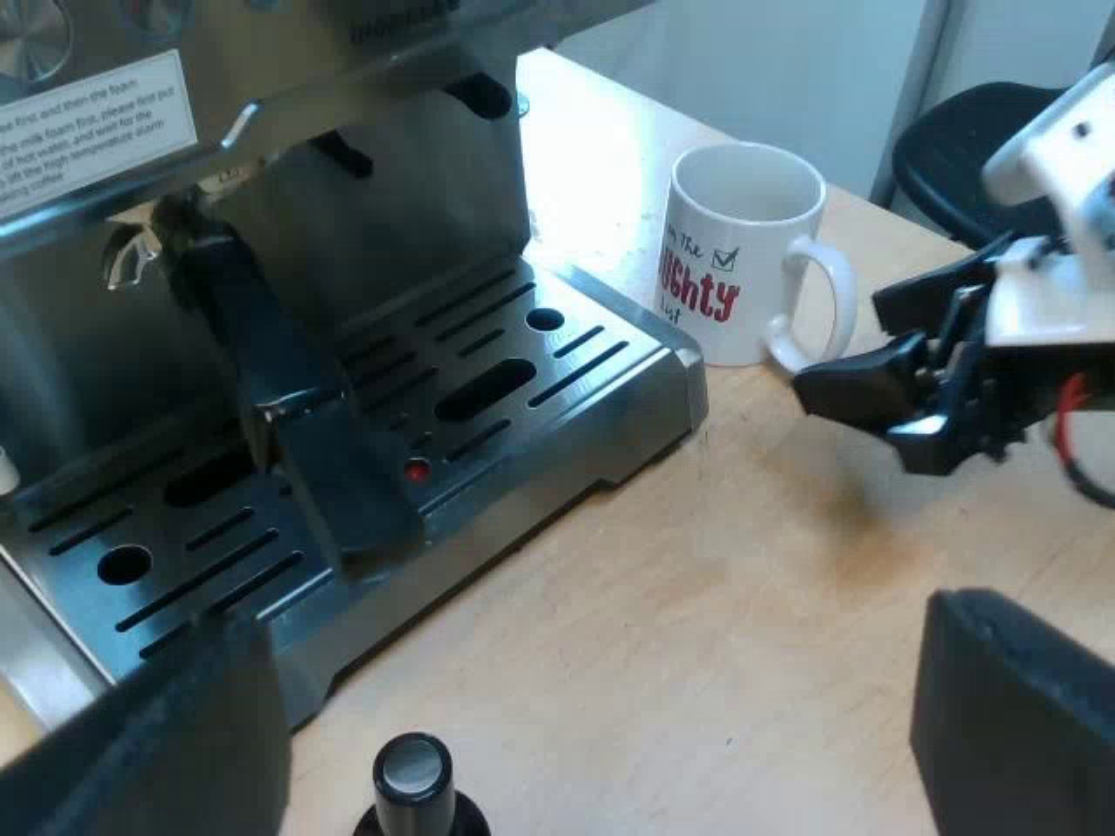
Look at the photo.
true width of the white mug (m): 0.096
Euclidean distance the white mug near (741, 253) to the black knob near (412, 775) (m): 0.312
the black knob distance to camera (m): 0.326
